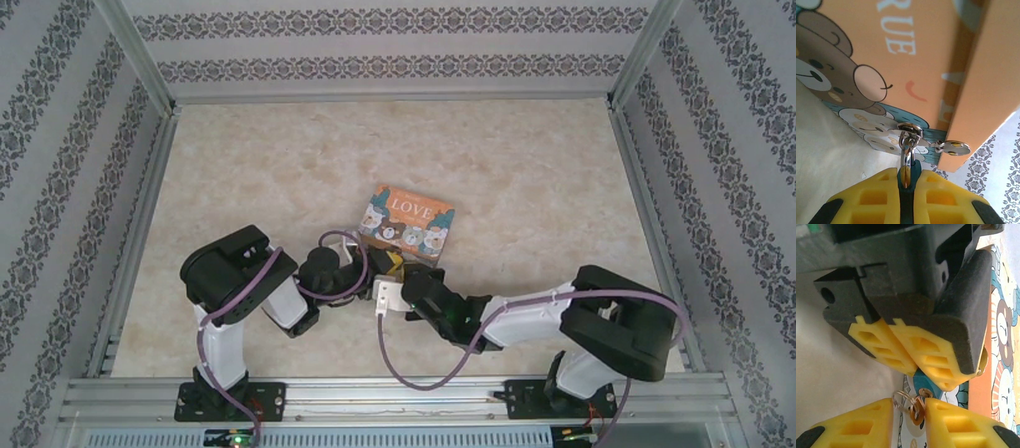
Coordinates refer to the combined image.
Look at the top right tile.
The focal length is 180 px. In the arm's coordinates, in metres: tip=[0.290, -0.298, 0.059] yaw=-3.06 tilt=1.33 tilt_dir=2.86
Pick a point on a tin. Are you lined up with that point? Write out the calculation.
Tin: pixel (913, 56)
Going straight down, the gripper lands at: (830, 160)
Error right in the picture ≈ 0.000 m
Error up in the picture ≈ 0.069 m
Picture right, in the arm's axes = (cos(yaw), sin(yaw)) = (cos(-3.06), sin(-3.06)) = (-0.997, -0.082)
Picture up, in the arm's axes = (-sin(yaw), cos(yaw)) = (0.082, -0.997)
Move = error right * picture right + error up * picture up = 0.000 * (-0.997, -0.082) + 0.069 * (0.082, -0.997) = (0.006, -0.069) m
New position = tip + move = (0.290, -0.298) + (0.006, -0.069) = (0.296, -0.367) m
Length of the move = sqrt(0.006^2 + (-0.069)^2) = 0.069 m
Lined up (within 0.02 m)? 0.069 >= 0.02, so no
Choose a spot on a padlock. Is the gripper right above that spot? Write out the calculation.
Padlock: pixel (906, 163)
Going straight down, the gripper lands at: (830, 160)
Error right in the picture ≈ -0.001 m
Error up in the picture ≈ 0.017 m
Picture right, in the arm's axes = (cos(yaw), sin(yaw)) = (cos(-3.06), sin(-3.06)) = (-0.997, -0.082)
Picture up, in the arm's axes = (-sin(yaw), cos(yaw)) = (0.082, -0.997)
Move = error right * picture right + error up * picture up = -0.001 * (-0.997, -0.082) + 0.017 * (0.082, -0.997) = (0.002, -0.017) m
New position = tip + move = (0.290, -0.298) + (0.002, -0.017) = (0.292, -0.315) m
Length of the move = sqrt(0.002^2 + (-0.017)^2) = 0.017 m
Lined up (within 0.02 m)? 0.017 < 0.02, so yes
